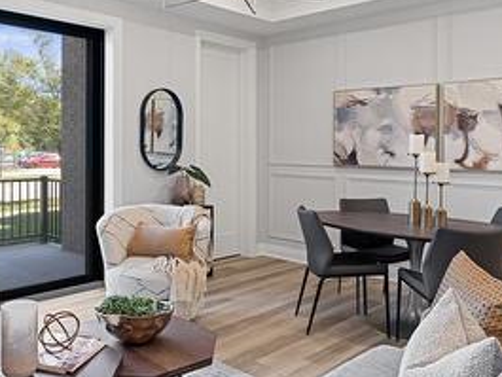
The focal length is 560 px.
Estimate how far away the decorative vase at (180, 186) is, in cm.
543.8
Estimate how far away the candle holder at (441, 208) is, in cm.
387.5
